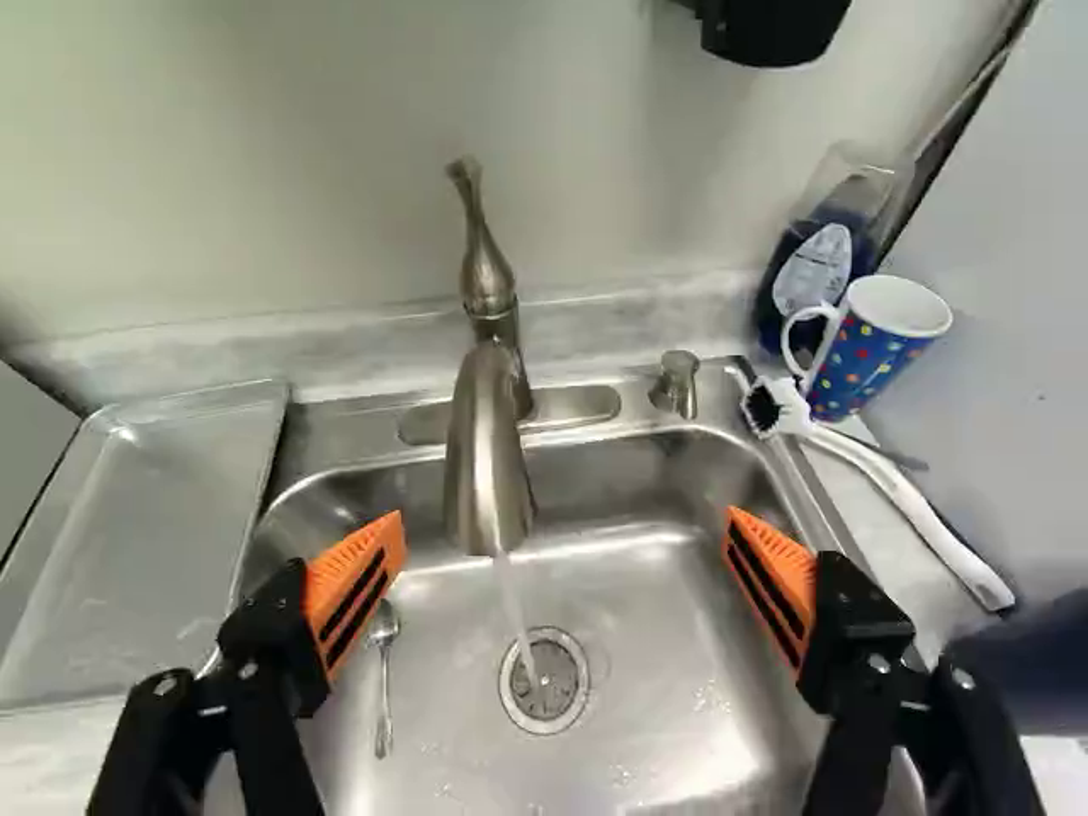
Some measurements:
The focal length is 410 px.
Would lifting the cup straight up in the picture leave it on the left side of the image?
no

Putting the faucet and the soap bottle at (x=825, y=250) in a lunchbox without changing their sideways order in the image, on which side does the soap bottle at (x=825, y=250) end up: right or left?
right

If a lamp at the camera lit two equally pale objects, which would get more light, the faucet or the drain?
the faucet

A rope from the camera is just long enough to reach the soap bottle at (x=825, y=250). Would it reach the faucet too?
yes

If I want to set a napkin beside the cup on the side away from the drain, which side of the cup is that in the image, left or right?
right

Scanning the photo from right to left, which object comes up first: the soap bottle at (x=825, y=250) or the drain?
the soap bottle

